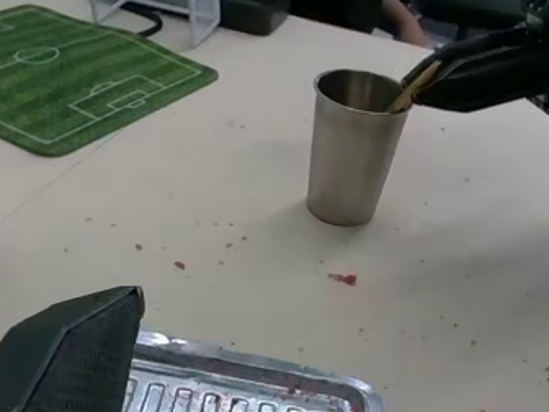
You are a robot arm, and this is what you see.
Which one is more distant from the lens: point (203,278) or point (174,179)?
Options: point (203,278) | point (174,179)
point (174,179)
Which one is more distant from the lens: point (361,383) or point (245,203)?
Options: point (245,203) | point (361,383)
point (245,203)
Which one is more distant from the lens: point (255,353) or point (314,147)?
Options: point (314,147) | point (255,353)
point (314,147)
